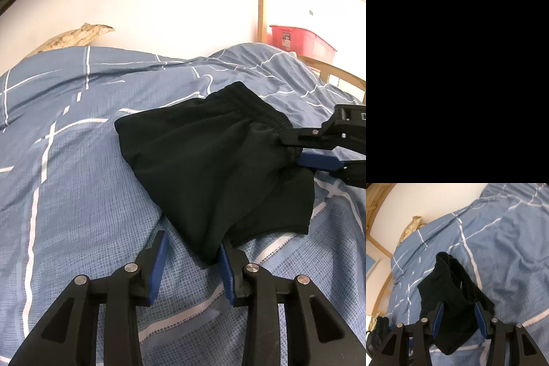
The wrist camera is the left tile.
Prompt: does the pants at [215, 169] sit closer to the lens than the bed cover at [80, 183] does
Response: yep

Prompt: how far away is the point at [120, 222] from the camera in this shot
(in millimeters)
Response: 130

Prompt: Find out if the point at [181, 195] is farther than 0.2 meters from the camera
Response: nope

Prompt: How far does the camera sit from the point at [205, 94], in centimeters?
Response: 31.8

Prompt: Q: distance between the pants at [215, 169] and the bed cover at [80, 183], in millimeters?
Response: 143

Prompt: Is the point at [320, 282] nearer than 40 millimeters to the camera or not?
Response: nope

